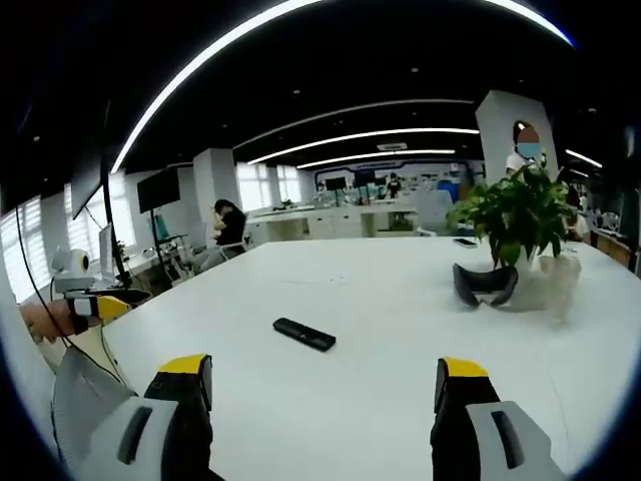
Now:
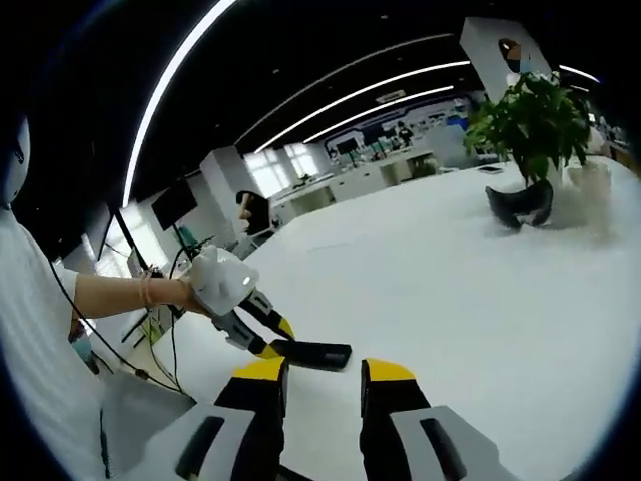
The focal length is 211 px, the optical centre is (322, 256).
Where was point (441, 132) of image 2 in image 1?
[428, 195]
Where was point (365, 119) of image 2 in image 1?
[361, 161]
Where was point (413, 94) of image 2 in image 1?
[414, 149]
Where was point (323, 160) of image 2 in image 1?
[309, 190]
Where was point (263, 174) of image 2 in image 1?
[249, 187]
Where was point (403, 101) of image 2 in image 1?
[402, 154]
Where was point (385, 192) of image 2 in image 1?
[361, 242]
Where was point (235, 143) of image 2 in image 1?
[234, 148]
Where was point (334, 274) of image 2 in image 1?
[294, 311]
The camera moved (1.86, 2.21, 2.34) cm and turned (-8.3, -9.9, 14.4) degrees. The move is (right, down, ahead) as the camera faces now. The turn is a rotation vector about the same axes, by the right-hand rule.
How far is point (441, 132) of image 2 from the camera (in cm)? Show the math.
Match in image 1: (428, 195)
Lens distortion: too large to triangulate
Estimated depth ≈ 138.3 cm
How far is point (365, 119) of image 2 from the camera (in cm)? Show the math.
Match in image 1: (361, 161)
Lens distortion: too large to triangulate
Estimated depth ≈ 437.1 cm
